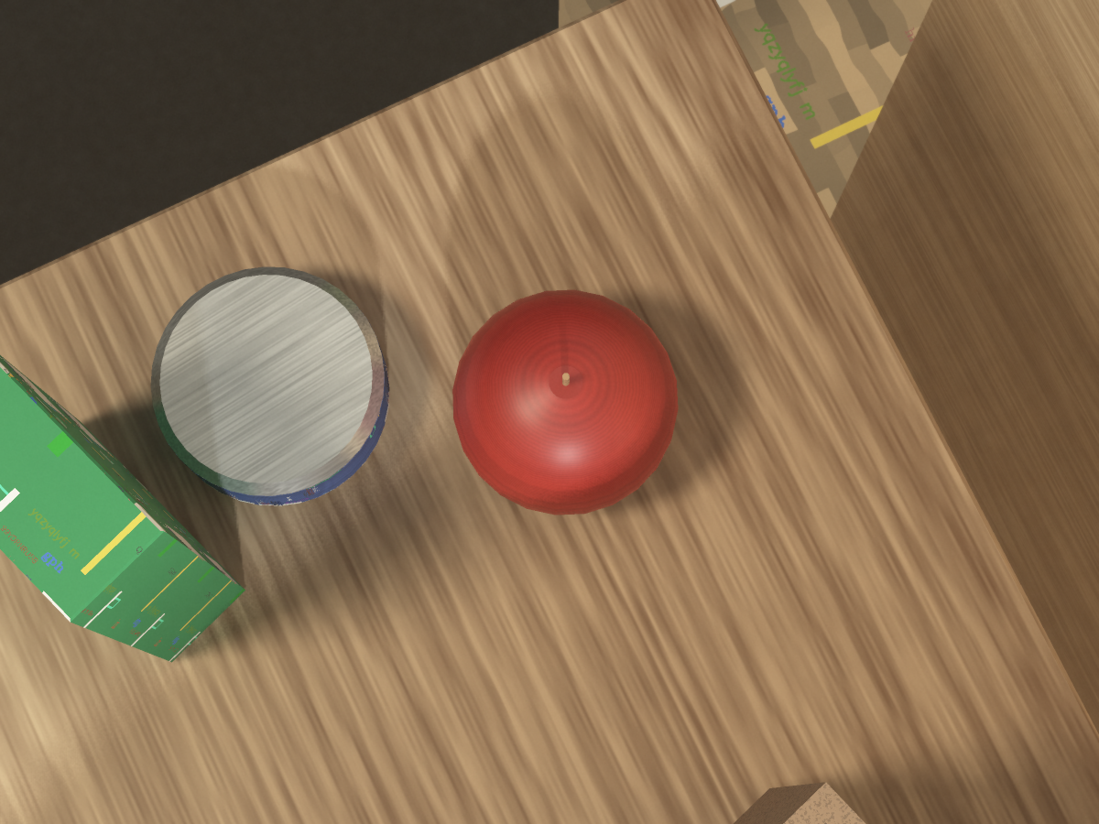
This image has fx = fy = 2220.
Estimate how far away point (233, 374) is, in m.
0.803
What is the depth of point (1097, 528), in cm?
126.1
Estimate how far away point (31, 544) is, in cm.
65.0
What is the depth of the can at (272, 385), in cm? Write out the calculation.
Actual size ~ 8.7 cm
Endpoints: (187, 300), (356, 470)
Size in the image = sqrt((356 - 187)**2 + (470 - 300)**2) = 240 px
Depth = focal length * actual size / size in the image = 2220 * 8.7 / 240 = 80.5 cm
